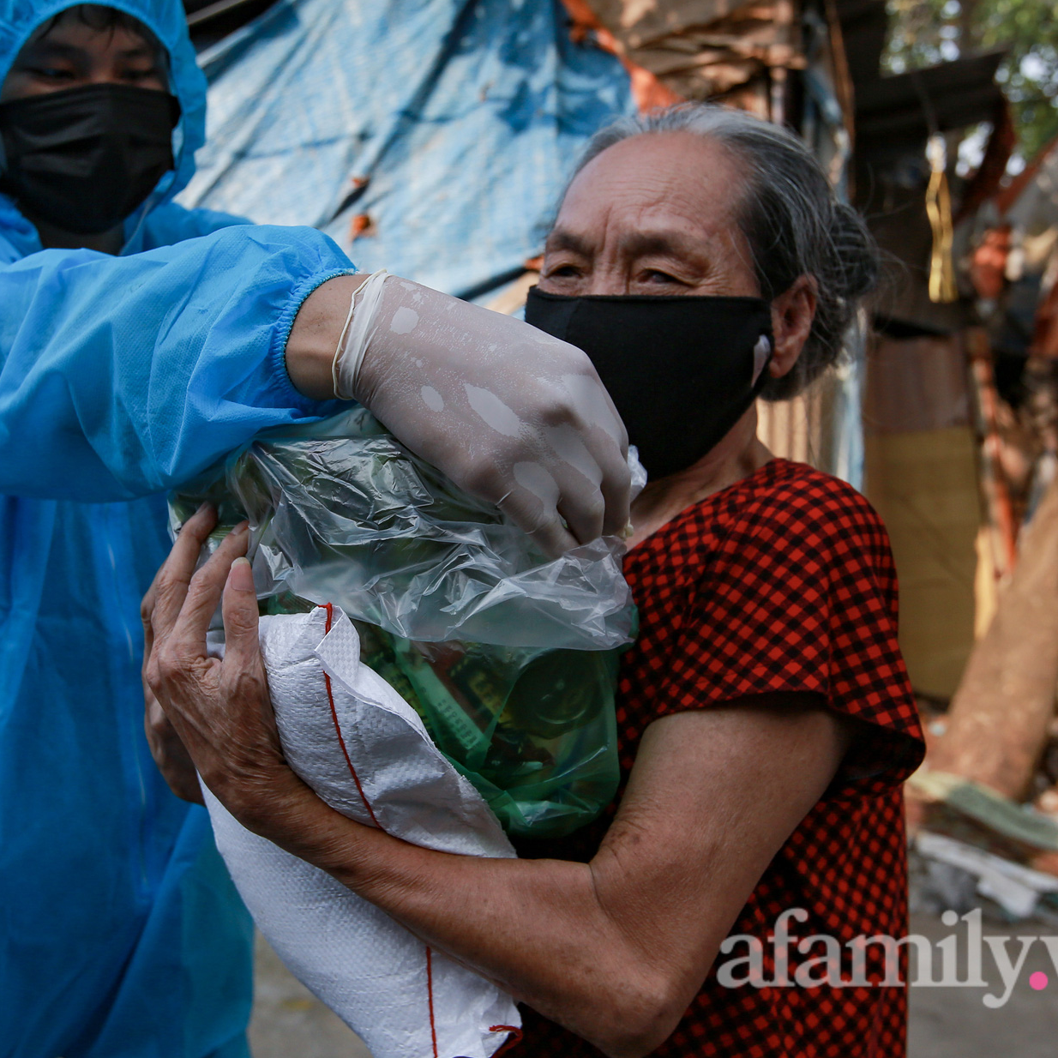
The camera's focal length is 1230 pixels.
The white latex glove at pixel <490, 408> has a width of 3 inches.
